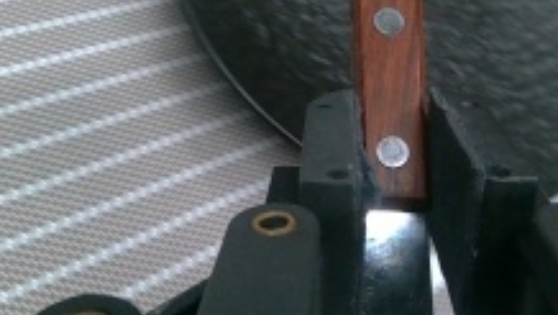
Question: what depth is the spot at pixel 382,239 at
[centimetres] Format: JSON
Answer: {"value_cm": 9.1}

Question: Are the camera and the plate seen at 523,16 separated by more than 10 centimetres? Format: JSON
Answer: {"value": true}

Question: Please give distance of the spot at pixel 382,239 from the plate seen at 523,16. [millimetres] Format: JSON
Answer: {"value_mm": 201}

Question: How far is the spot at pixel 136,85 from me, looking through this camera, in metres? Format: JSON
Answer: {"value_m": 0.188}

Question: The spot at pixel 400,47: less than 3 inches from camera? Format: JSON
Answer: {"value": false}

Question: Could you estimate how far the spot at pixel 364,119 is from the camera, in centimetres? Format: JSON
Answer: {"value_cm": 9.6}

